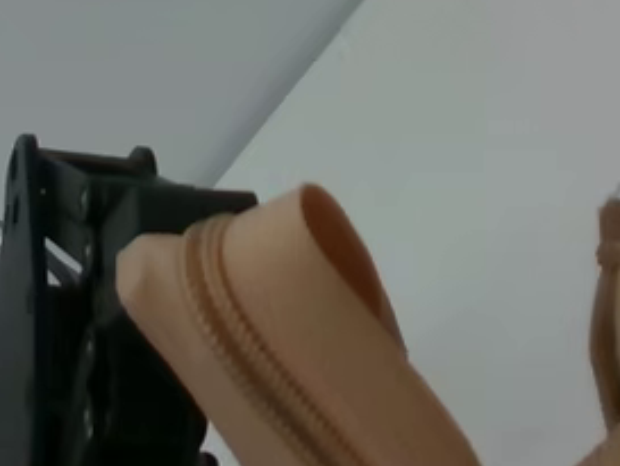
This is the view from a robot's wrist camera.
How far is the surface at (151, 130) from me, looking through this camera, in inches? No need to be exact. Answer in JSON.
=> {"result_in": 31}
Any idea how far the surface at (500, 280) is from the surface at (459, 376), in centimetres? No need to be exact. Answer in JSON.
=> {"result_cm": 5}
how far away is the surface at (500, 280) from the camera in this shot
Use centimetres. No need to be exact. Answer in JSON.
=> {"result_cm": 58}
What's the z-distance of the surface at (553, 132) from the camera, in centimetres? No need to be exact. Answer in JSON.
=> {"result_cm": 61}
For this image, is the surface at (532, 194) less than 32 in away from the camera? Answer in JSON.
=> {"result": true}
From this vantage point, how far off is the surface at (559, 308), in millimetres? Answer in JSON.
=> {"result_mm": 546}
